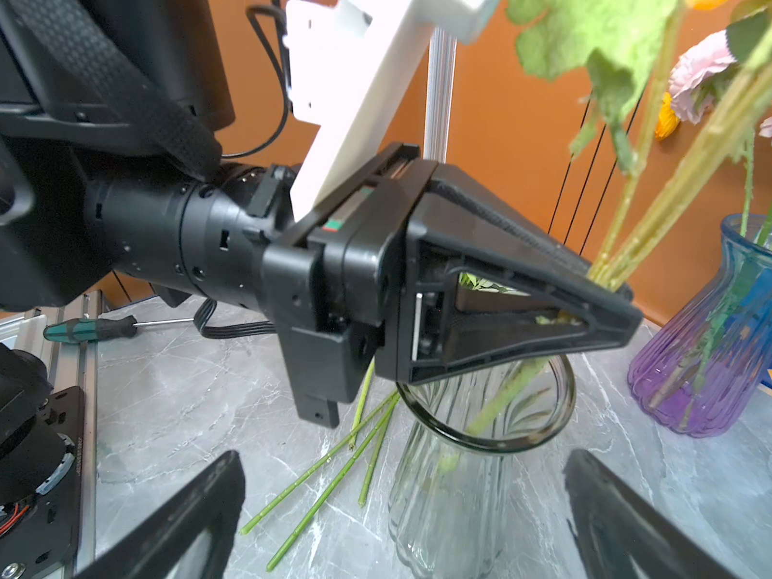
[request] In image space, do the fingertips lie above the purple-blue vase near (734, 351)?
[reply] No.
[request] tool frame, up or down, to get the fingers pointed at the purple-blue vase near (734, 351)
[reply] Down.
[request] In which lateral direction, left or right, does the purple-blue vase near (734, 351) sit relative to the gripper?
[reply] Right.
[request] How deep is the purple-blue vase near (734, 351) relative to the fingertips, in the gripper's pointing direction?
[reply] 194 millimeters.
